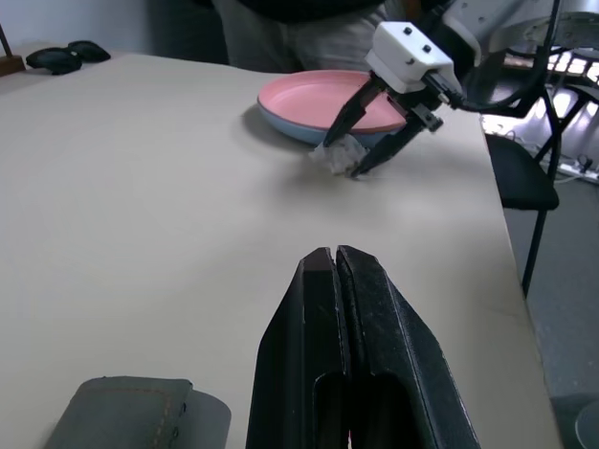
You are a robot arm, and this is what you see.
Q1. i need the depth for the person at <308, 17>
A. 765 mm B. 460 mm
A1. A. 765 mm

Q2. What's the distance from my viewpoint to the spot at <321, 303>?
A. 69 mm B. 32 mm
A2. A. 69 mm

Q3. Determine whether the light blue plate at <294, 127> is located at a distance greater than 900 mm from the camera.
A. No B. Yes
A3. A. No

Q4. Work out how far the spot at <571, 421> is from the camera's viewpoint.
A. 215 mm B. 106 mm C. 306 mm D. 151 mm
A4. C. 306 mm

Q5. checking depth order, the spot at <300, 144> or the spot at <355, 258> nearer the camera?
A. the spot at <355, 258> B. the spot at <300, 144>
A5. A. the spot at <355, 258>

Q6. What distance is the spot at <389, 166> from the camera at?
A. 376 mm B. 696 mm
A6. A. 376 mm

